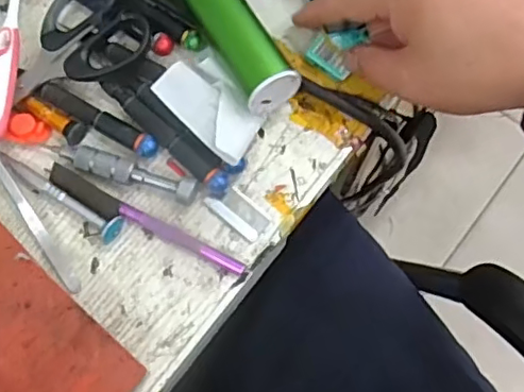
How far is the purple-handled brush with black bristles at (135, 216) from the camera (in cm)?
36.7
